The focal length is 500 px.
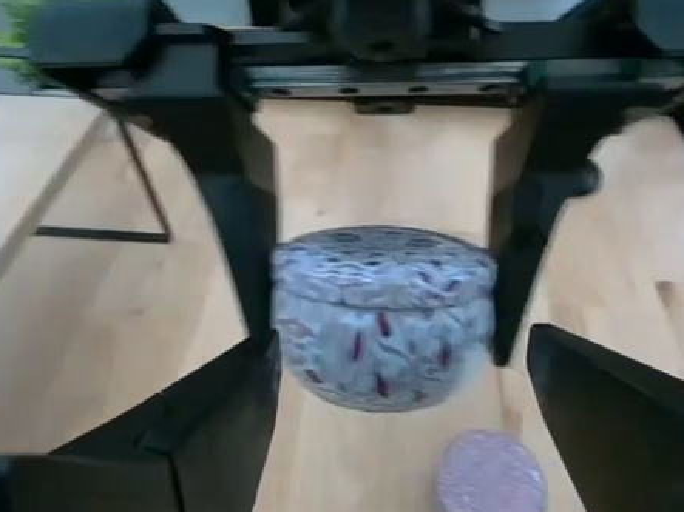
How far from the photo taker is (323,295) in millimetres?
121

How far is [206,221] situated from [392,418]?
25.5 cm

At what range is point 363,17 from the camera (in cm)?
11.9

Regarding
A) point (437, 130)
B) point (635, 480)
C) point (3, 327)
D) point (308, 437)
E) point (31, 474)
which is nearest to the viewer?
point (31, 474)

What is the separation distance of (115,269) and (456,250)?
0.385m

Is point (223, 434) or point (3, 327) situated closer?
point (223, 434)

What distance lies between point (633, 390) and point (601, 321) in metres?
0.361

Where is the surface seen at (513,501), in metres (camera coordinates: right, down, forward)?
(0.095, 0.136, 0.272)

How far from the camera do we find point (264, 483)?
1.054ft

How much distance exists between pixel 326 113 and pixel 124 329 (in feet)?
1.093

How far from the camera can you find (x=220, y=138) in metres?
0.129

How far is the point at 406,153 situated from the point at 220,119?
428 millimetres

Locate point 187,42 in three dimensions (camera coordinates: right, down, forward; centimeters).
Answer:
(-3.9, -5.5, 12.8)

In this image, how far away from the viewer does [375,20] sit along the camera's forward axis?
120mm

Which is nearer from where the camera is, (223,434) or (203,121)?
(223,434)

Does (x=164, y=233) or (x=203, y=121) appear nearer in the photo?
(x=203, y=121)

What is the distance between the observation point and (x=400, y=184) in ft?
1.654

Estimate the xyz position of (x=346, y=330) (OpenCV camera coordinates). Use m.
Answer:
(0.001, 0.018, 0.119)

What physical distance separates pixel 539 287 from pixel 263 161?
1.086 feet

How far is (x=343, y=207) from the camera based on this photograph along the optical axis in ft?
1.589

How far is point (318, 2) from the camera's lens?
0.126 m

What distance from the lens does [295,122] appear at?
57.7 cm

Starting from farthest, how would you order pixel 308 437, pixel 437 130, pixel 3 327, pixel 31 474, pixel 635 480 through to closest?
pixel 437 130
pixel 3 327
pixel 308 437
pixel 635 480
pixel 31 474
